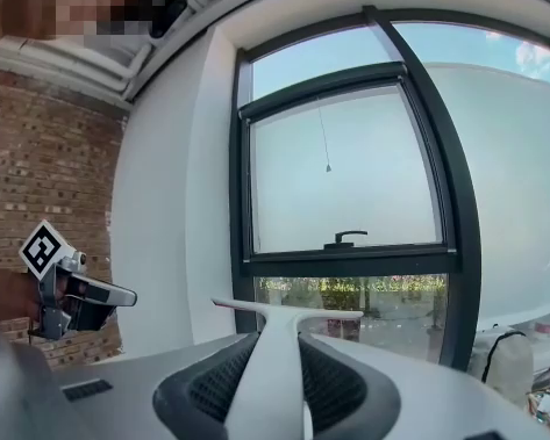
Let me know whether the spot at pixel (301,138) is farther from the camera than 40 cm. yes
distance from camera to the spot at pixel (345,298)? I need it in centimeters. ~66.0 cm
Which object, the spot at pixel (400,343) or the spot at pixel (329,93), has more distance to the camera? the spot at pixel (329,93)
